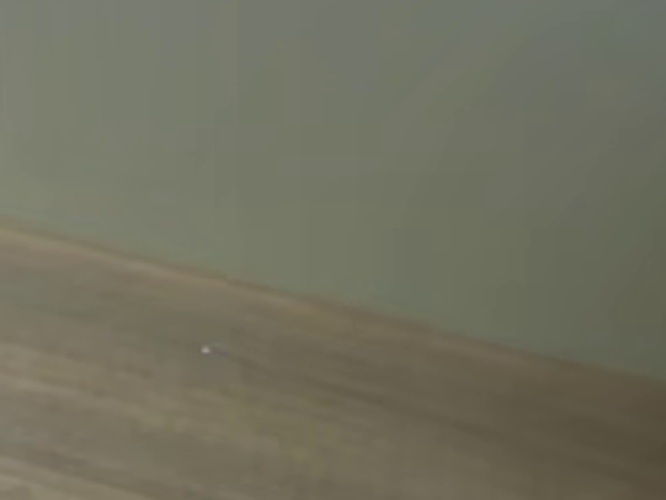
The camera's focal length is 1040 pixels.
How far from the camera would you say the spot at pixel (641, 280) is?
Roughly 63.0 cm.
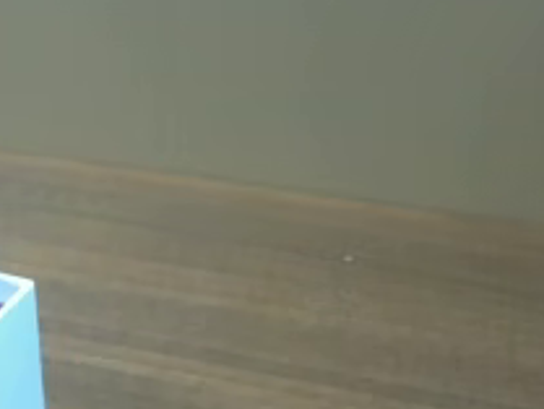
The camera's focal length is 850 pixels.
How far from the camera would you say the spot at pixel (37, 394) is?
Roughly 34.6 cm.
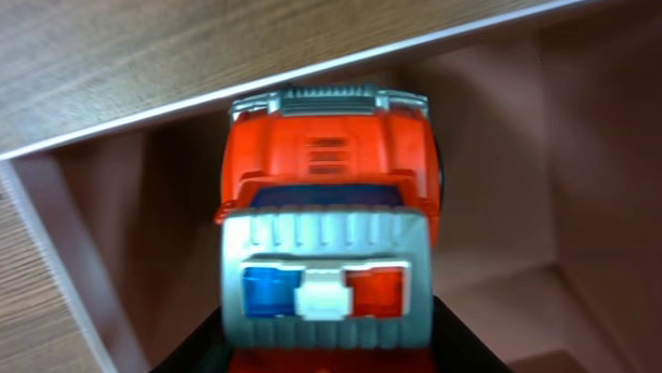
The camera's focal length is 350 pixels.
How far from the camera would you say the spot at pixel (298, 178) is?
Roughly 6.9 cm.
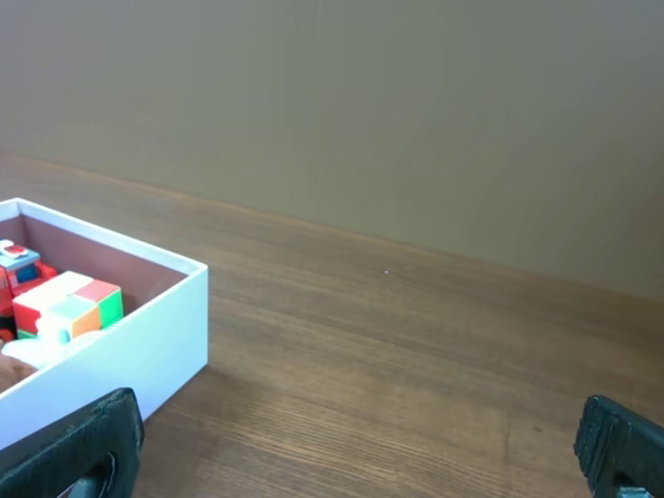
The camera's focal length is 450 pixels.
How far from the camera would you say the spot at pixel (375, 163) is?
Roughly 59.7 cm.
